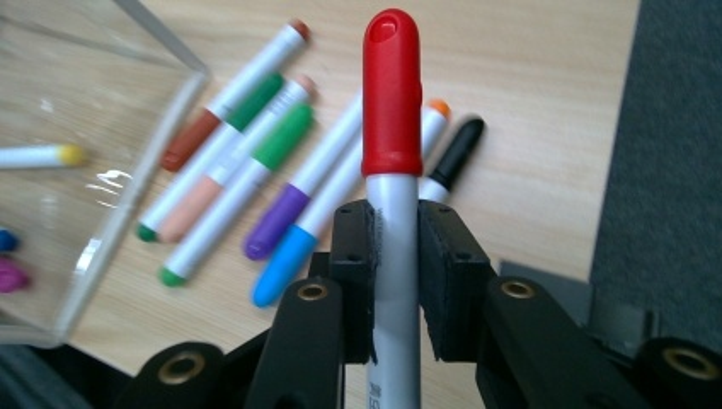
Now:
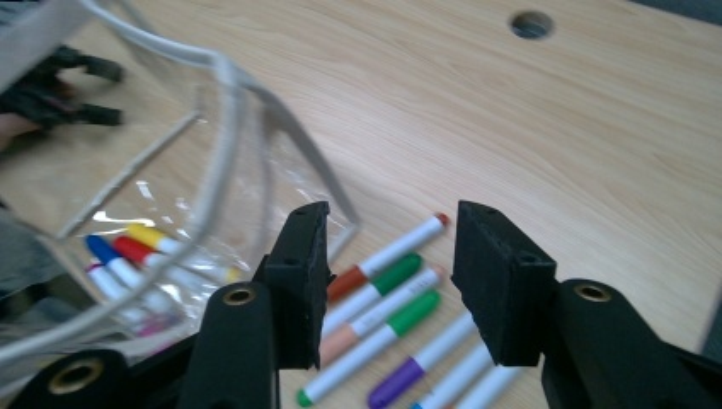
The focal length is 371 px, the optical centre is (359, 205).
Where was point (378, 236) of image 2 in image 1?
[233, 76]
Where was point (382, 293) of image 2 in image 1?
[240, 129]
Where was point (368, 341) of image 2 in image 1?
[234, 187]
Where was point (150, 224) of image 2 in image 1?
out of view
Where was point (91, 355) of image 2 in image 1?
on the gripper
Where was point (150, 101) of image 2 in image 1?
out of view
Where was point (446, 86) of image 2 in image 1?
out of view
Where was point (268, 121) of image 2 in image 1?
out of view
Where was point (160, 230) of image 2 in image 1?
out of view
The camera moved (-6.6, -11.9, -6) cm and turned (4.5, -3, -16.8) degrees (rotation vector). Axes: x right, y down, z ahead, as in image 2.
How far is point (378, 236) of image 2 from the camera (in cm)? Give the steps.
Match in image 1: (233, 76)
Lens distortion: small
With the camera's turn undone = (233, 76) rotated by (-4.5, 3, 16.8) degrees = (294, 82)
Shift in y = 82 - 236 = -154 px
Pixels from centre = 82 - 205 = -123 px
Depth = (focal length * move down - pixels from centre * move ahead) / shift = (371 * (-11.9) - (-123) * (-6)) / (-154) = (-4414.9 - 738) / (-154) = -5152.9 / (-154) = 33.5 cm
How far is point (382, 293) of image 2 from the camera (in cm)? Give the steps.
Match in image 1: (240, 129)
Lens distortion: small
With the camera's turn undone = (240, 129) rotated by (-4.5, 3, 16.8) degrees = (284, 132)
Shift in y = 132 - 293 = -161 px
Pixels from centre = 132 - 205 = -73 px
Depth = (focal length * move down - pixels from centre * move ahead) / shift = (371 * (-11.9) - (-73) * (-6)) / (-161) = (-4414.9 - 438) / (-161) = -4852.9 / (-161) = 30.1 cm
